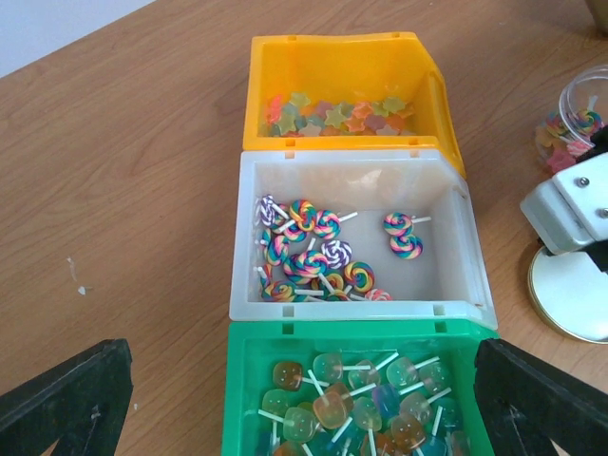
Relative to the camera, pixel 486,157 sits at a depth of 14.0 inches.
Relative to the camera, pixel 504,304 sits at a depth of 11.7 inches.
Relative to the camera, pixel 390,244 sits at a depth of 12.2 inches.
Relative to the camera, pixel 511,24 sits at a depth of 16.8 inches.
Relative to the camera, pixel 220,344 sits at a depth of 11.4 inches.
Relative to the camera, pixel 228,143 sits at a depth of 14.5 inches.
